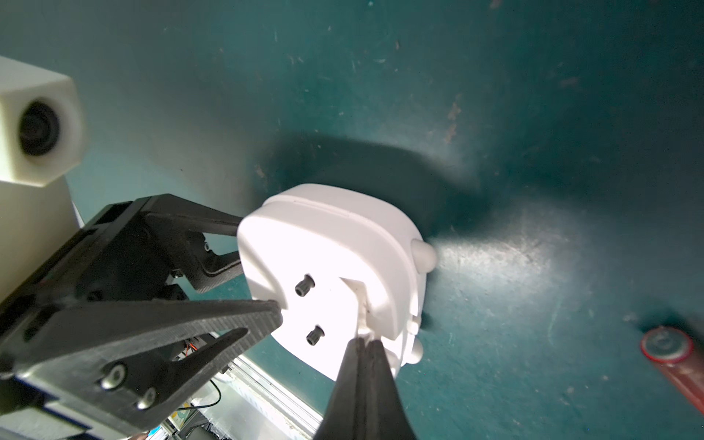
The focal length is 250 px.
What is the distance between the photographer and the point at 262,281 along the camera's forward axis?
0.126 m

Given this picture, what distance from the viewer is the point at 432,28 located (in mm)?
87

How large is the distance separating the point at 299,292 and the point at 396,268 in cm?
4.4

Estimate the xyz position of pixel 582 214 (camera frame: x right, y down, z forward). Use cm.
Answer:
(7.9, 0.0, 8.6)

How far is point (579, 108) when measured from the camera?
3.00 inches

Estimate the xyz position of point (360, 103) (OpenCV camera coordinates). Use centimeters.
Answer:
(0.2, -4.7, 11.0)

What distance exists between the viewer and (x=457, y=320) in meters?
0.129

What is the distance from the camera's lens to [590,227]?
8.6 cm

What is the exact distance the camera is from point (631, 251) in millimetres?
84

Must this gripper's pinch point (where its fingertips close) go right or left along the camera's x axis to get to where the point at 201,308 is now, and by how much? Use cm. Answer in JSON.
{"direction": "left", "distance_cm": 7.2}

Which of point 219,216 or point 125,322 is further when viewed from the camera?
point 219,216

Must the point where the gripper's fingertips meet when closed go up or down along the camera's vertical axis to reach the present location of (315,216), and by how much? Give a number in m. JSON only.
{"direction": "up", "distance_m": 0.051}

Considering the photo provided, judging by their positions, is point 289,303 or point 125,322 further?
point 289,303

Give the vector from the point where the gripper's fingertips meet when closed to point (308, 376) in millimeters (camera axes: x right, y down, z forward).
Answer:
(-52, 99, 153)

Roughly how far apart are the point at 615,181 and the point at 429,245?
6.4 centimetres

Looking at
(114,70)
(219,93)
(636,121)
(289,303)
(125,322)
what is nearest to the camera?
(636,121)

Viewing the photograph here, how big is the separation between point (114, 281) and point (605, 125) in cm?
20.8

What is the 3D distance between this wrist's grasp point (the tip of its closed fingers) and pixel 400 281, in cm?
3.0

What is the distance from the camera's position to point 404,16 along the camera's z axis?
9.0 centimetres

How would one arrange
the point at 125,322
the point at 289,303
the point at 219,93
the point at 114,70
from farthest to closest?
the point at 114,70 > the point at 219,93 > the point at 289,303 > the point at 125,322

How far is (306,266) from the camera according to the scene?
0.107m

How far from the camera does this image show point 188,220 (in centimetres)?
14.6

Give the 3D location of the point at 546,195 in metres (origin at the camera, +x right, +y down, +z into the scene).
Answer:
(0.069, -0.007, 0.089)

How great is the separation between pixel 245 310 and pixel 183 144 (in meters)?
0.149

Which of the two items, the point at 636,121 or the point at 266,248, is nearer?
the point at 636,121

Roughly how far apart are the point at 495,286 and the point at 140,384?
0.526ft

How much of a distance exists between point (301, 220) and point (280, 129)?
62mm
